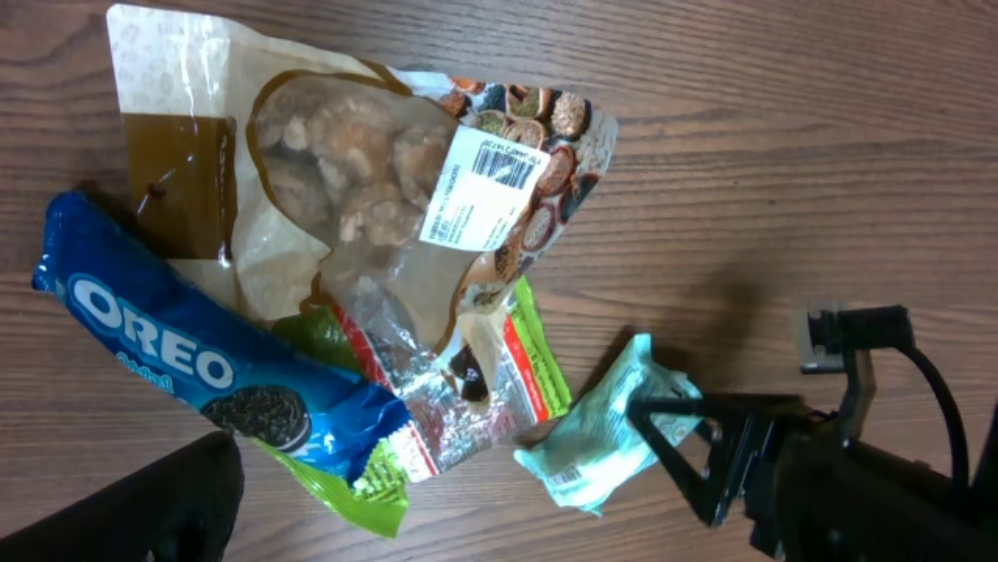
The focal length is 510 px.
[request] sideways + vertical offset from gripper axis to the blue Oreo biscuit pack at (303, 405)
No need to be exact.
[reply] Aligning the claw with the blue Oreo biscuit pack at (303, 405) in the end effector's frame takes 3 inches to the left and 3 inches down.
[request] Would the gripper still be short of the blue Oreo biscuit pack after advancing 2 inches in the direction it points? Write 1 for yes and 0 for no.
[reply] 1
